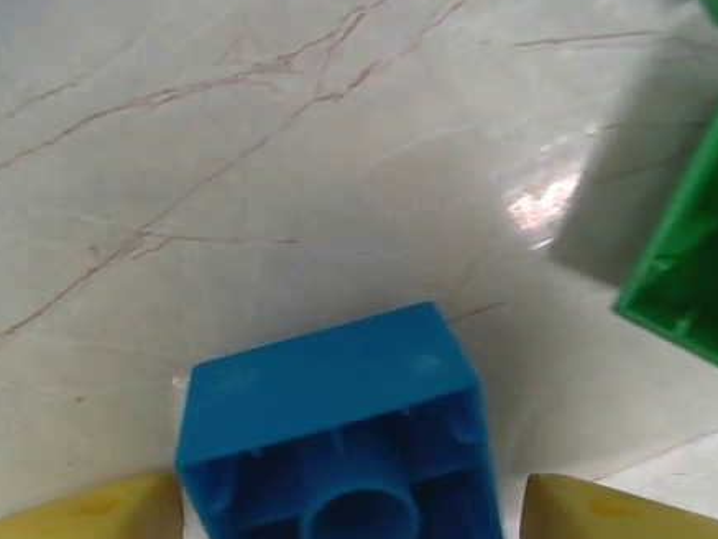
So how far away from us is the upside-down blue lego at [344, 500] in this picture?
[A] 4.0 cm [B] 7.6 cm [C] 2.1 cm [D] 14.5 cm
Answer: [B] 7.6 cm
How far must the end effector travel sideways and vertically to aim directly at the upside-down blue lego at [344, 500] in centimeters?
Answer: 0.1 cm to the left and 1.4 cm up
